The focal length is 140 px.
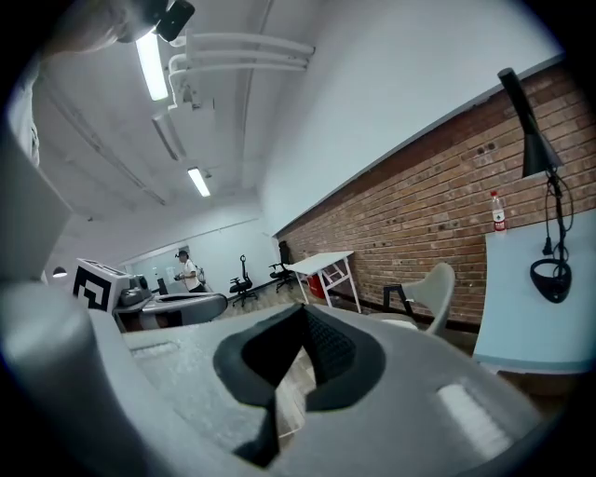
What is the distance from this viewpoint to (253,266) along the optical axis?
4.015 m

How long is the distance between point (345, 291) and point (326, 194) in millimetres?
1369

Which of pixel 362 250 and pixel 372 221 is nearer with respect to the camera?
pixel 372 221

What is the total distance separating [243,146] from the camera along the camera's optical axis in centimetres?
239.3

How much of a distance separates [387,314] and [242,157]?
11.602 feet

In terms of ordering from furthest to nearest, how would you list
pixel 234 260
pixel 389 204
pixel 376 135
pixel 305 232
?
pixel 234 260 → pixel 305 232 → pixel 389 204 → pixel 376 135

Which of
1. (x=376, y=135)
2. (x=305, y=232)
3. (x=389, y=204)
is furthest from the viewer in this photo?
(x=305, y=232)

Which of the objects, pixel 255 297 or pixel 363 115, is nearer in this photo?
pixel 363 115

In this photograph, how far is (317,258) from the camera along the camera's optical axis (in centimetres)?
186.2

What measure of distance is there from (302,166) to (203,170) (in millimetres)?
2277

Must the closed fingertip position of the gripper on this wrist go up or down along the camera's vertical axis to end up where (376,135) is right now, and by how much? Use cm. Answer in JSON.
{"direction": "up", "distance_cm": 71.9}

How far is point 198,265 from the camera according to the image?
3.476m

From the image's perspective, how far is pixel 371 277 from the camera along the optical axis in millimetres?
1383

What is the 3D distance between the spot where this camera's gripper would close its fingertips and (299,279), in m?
1.990

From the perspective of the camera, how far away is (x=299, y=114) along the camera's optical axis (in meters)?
1.334

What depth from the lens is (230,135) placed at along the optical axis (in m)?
2.100

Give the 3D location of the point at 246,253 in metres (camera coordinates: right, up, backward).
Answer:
(-1.604, -0.583, -3.988)

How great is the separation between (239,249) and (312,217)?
277.7 centimetres

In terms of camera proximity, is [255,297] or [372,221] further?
[255,297]

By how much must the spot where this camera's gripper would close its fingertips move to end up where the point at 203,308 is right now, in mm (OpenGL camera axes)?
(-107, -35, -28)

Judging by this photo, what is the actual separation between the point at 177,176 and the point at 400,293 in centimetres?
439.3

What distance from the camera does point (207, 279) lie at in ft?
11.517

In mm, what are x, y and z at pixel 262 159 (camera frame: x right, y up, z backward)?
(-872, 1703, -2927)

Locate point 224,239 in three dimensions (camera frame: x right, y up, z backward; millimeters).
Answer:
(-2209, -165, -3815)

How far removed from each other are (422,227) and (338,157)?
0.880 m

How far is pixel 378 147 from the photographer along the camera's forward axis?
31.09 inches

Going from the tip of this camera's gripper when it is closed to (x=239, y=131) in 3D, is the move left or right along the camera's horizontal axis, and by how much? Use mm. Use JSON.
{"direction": "left", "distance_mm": 1095}
